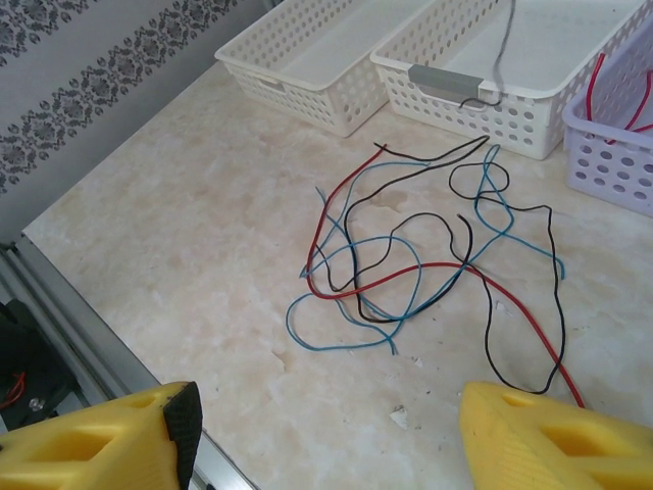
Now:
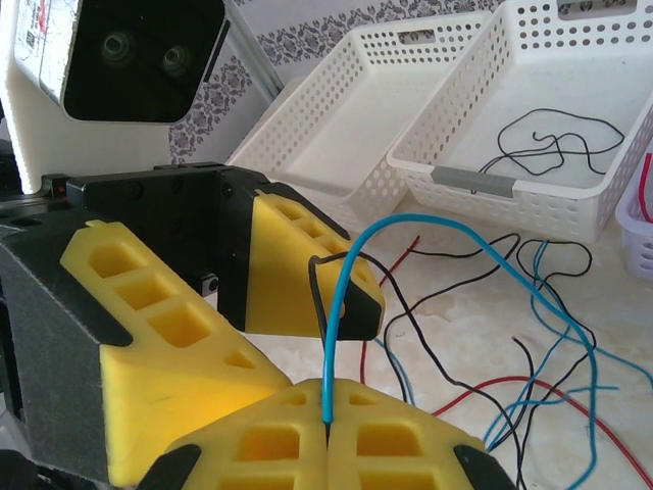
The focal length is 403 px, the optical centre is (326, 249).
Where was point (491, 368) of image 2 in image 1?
[426, 252]
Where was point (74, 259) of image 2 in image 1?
out of view
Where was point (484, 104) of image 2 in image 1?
[476, 33]
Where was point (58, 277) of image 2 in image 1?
moved
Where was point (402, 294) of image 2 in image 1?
[362, 187]
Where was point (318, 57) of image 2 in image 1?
out of view
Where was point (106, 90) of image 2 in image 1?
moved
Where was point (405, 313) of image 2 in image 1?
[360, 202]
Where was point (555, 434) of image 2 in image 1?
[469, 306]
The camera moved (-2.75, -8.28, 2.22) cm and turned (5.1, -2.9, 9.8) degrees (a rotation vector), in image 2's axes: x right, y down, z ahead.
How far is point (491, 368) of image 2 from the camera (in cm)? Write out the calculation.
Match in image 1: (426, 252)
Lens distortion: small
Without the rotation = (426, 252) rotated by (-5.1, 2.9, -9.8) degrees = (450, 269)
Disparity in y = 269 - 368 = -99 px
Pixels from centre = 269 - 249 = 20 px
Depth = (focal length · move down - pixels from centre · move ahead) / disparity = (403 · (-8.28) - 20 · 2.22) / (-99) = (-3336.84 - 44.4) / (-99) = -3381.24 / (-99) = 34.2 cm
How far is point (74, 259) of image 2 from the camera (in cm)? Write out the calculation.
Match in image 1: out of view, so can't triangulate
Depth ≈ 8.6 cm
